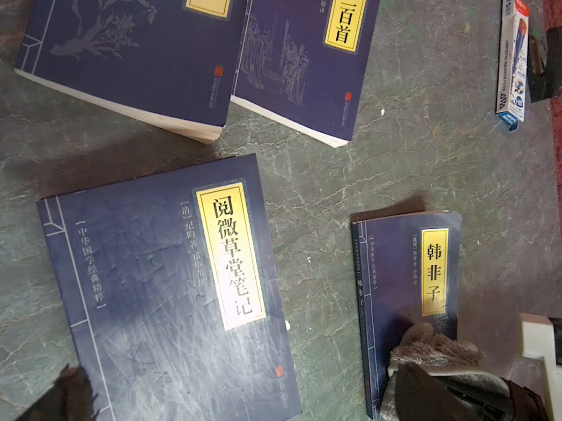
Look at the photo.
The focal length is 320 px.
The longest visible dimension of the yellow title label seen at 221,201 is 9 cm.
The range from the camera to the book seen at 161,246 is 19 cm.
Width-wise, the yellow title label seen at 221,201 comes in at 3 cm.
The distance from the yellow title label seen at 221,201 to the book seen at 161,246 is 4 cm.
